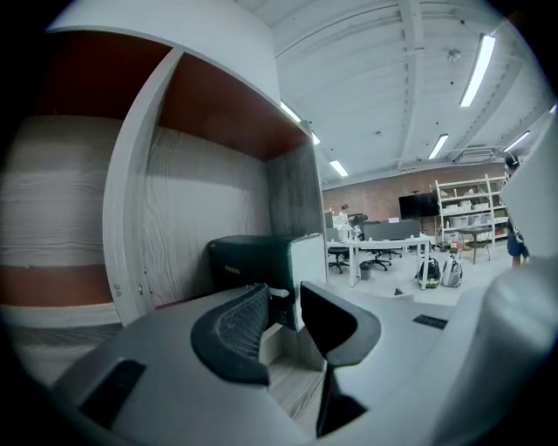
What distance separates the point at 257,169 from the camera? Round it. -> About 0.29 m.
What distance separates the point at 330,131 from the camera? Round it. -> About 2.21 m.
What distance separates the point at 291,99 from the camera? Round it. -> About 1.49 m.
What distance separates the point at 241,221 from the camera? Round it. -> About 0.25 m.
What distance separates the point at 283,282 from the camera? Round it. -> About 0.11 m.
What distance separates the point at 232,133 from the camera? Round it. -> About 0.20 m.
